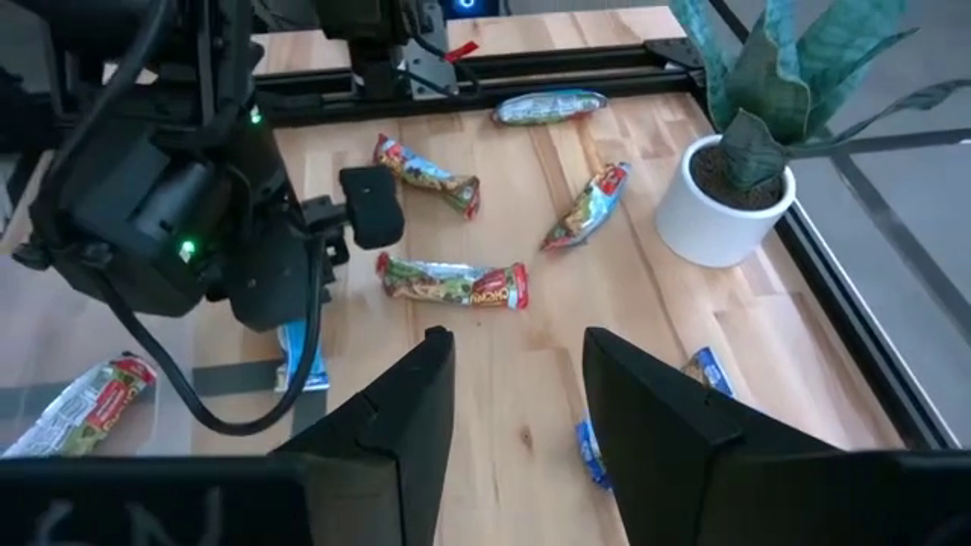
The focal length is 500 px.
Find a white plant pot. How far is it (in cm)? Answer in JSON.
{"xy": [713, 234], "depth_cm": 41.3}
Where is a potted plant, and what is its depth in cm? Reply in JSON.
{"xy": [780, 88], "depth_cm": 29.2}
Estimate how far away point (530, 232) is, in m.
0.467
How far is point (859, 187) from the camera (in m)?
1.657
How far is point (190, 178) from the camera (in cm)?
22.5
